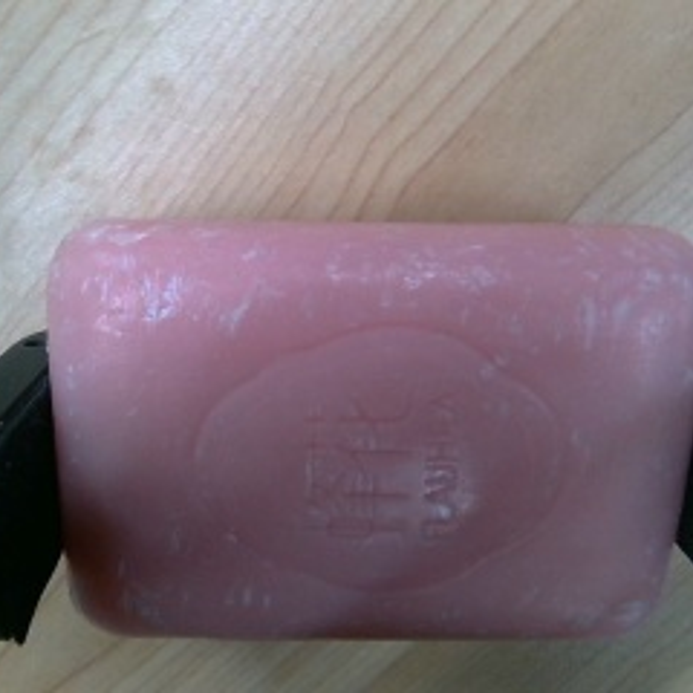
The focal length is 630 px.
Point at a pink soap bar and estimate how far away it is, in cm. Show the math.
Position in the image: (373, 405)
Edge pixels: (56, 430), (691, 430)
Apparent size = 691 - 56 = 635 px
Real size ~ 6.9 cm
Distance from the camera = focal length * real size / apparent size = 630 * 6.9 / 635 = 6.8 cm
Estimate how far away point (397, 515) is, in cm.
6.6
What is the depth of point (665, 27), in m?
0.09
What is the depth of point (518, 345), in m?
0.06
